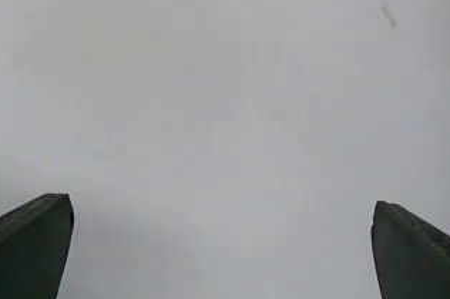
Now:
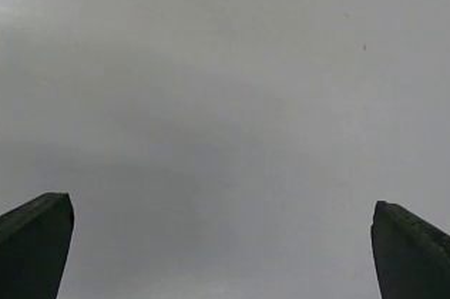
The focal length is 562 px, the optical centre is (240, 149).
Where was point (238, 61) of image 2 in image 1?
[220, 85]
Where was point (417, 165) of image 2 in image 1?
[338, 201]
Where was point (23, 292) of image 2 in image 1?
on the gripper
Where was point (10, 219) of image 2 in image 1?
on the gripper
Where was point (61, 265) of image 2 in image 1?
on the gripper
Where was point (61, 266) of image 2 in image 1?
on the gripper
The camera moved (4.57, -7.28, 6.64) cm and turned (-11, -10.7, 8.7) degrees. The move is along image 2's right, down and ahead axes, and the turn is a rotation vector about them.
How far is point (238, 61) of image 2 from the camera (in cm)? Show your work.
Same point in image 1: (220, 85)
Lens distortion: small
With the camera's turn undone = (220, 85) rotated by (11, 10.7, -8.7) degrees = (308, -33)
Parallax in y = -33 - 61 = -94 px
Pixels from centre = -33 - 149 = -182 px
Depth = (focal length · move down - pixels from centre · move ahead) / parallax = (562 · (-7.28) - (-182) · 6.64) / (-94) = (-4091.36 - (-1208.48)) / (-94) = -2882.88 / (-94) = 30.7 cm
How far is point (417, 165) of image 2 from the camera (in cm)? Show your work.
Same point in image 1: (338, 201)
Lens distortion: small
With the camera's turn undone = (338, 201) rotated by (11, 10.7, -8.7) degrees = (450, 68)
Parallax in y = 68 - 165 = -97 px
Pixels from centre = 68 - 149 = -81 px
Depth = (focal length · move down - pixels from centre · move ahead) / parallax = (562 · (-7.28) - (-81) · 6.64) / (-97) = (-4091.36 - (-537.84)) / (-97) = -3553.52 / (-97) = 36.6 cm
